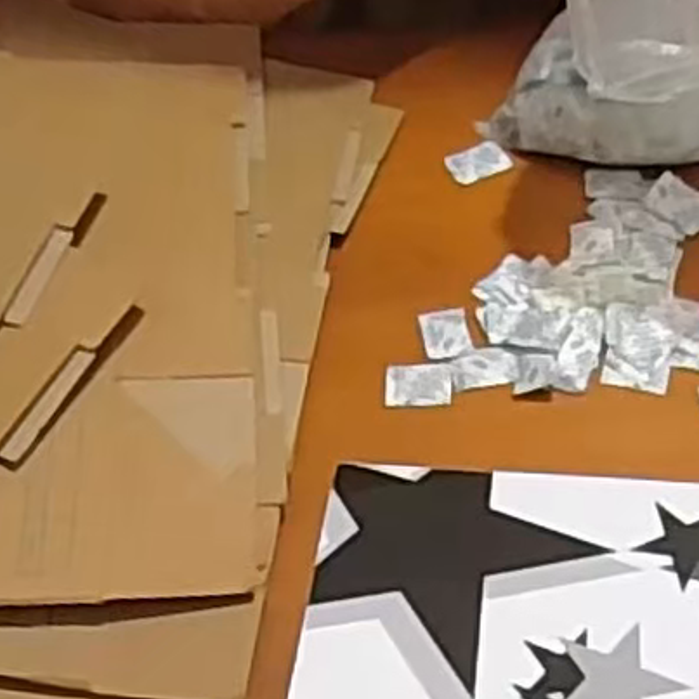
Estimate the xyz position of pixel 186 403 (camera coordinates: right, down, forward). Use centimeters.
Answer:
(-9.3, 3.1, 67.6)

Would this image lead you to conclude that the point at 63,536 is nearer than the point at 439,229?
Yes

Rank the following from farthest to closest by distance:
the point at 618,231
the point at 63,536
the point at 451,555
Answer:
the point at 618,231, the point at 63,536, the point at 451,555

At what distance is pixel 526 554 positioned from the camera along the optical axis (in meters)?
0.53

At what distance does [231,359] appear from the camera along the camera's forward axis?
2.301 feet

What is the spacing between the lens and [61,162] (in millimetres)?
759

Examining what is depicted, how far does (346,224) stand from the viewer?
2.579ft

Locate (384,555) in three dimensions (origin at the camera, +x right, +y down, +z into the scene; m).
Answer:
(0.016, 0.093, 0.525)

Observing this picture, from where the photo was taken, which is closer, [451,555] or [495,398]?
[451,555]

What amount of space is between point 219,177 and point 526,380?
246 millimetres

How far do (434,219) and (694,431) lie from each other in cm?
23.1

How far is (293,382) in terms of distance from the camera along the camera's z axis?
705mm

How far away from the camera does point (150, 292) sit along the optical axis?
711 mm

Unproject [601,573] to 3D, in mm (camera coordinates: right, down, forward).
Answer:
(112, 100, 515)

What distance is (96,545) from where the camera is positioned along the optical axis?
2.061ft

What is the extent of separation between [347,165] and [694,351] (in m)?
0.27

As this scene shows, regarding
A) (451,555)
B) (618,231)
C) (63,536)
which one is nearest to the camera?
(451,555)

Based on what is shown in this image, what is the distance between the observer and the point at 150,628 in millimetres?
613

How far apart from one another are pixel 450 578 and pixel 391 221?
334 millimetres

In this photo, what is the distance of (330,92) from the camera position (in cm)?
85.9

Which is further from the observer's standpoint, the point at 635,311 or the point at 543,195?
the point at 543,195

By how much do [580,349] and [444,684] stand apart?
28.7cm
